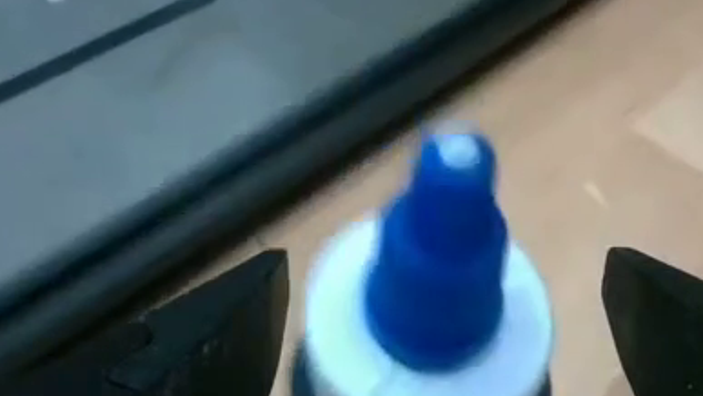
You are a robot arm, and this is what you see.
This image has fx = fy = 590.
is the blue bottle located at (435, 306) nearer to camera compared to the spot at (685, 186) Yes.
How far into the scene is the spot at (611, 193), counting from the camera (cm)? The depth is 18.5 cm.
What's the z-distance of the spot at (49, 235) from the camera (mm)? That's 1132 mm.
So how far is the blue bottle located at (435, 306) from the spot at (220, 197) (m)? About 0.124 m apart.
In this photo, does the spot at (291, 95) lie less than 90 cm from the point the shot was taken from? No.
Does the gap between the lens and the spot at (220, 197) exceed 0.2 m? No.
